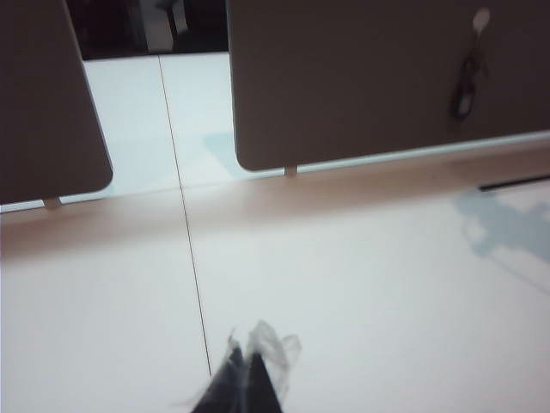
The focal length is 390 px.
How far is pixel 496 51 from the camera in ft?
2.22

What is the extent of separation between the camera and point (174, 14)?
2.58 m

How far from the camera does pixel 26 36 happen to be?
46.7 cm

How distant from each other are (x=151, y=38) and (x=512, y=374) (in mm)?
2940

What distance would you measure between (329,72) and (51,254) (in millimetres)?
489

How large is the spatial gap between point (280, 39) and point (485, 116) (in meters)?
0.45

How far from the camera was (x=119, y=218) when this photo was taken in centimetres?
61.6

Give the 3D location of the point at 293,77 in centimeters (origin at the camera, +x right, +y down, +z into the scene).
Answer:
(1.7, -19.9, 59.9)

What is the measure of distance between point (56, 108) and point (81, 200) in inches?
6.80

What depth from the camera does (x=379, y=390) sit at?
16.25 inches

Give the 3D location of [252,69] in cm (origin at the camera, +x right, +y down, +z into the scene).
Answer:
(-4.4, -20.2, 57.1)

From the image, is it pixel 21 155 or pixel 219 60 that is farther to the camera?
pixel 219 60

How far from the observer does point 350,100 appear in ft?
2.14

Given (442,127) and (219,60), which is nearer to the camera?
(442,127)

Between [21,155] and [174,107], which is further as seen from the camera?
[174,107]

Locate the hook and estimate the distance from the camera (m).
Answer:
[480, 16], 0.630 m

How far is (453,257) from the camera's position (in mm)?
571

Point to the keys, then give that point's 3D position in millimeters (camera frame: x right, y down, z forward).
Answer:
[464, 90], at (327, -210, 705)

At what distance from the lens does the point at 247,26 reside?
532mm
